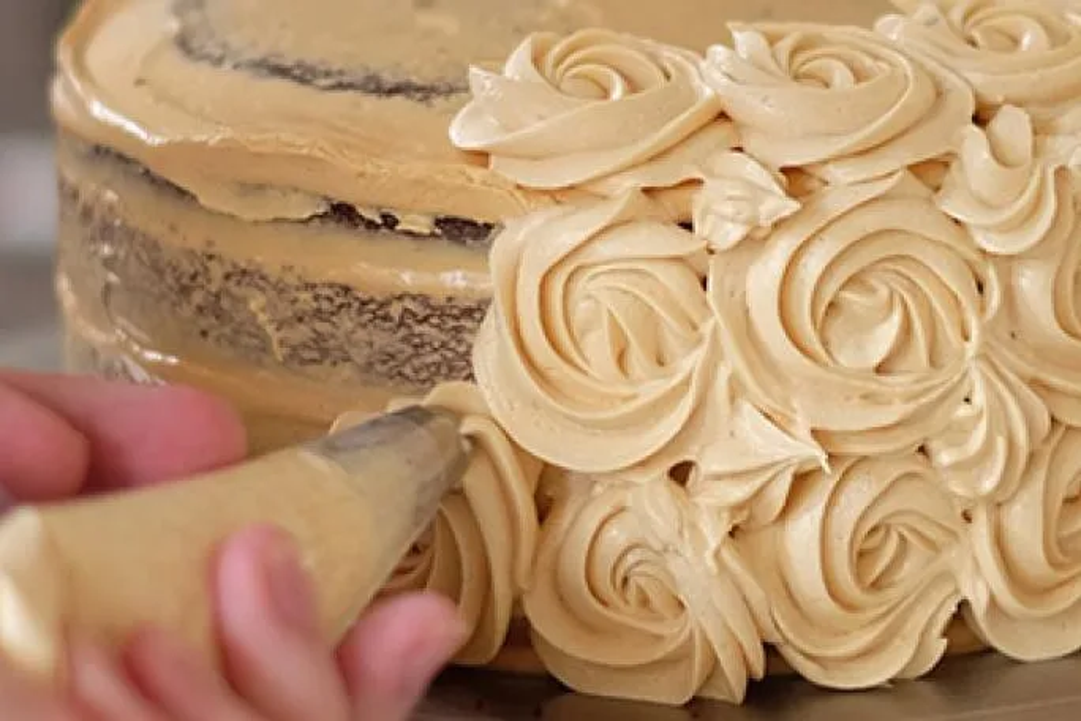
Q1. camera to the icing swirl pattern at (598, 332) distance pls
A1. About 18.1 inches

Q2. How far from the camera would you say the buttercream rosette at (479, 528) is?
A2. About 18.3 inches

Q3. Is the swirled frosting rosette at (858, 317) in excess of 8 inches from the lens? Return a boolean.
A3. True

